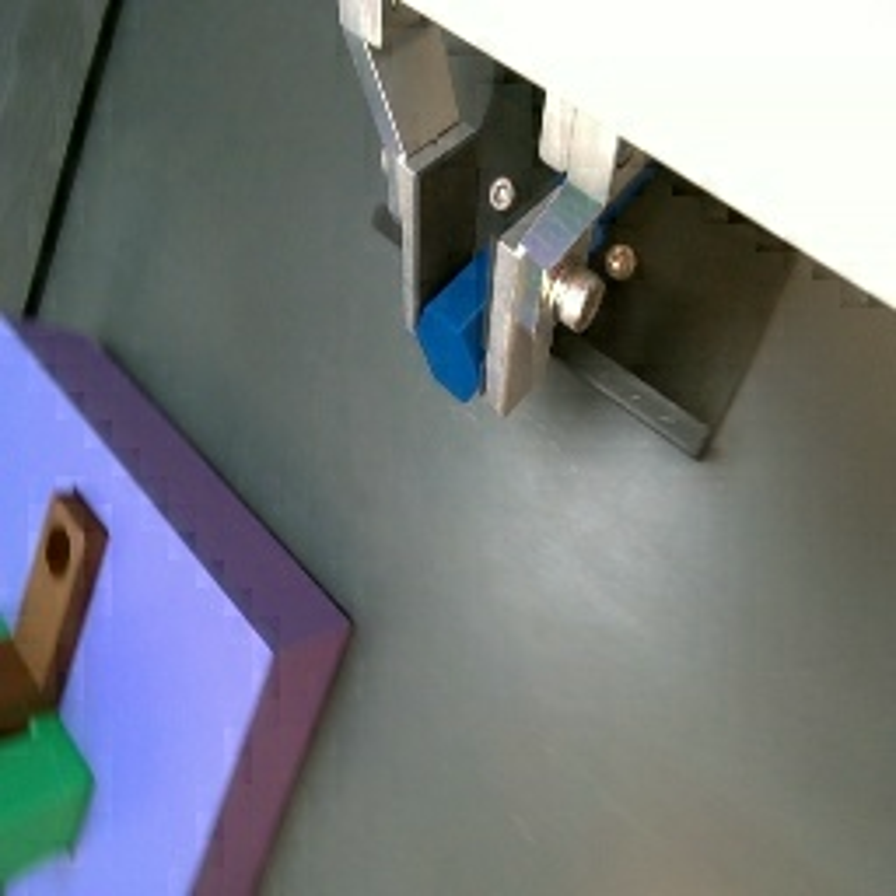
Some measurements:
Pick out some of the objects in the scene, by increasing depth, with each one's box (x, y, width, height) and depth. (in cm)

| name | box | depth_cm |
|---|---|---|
| purple board | [0, 318, 350, 578] | 21.3 |
| green block | [0, 714, 94, 172] | 23.0 |
| brown plastic part | [14, 494, 94, 213] | 25.5 |

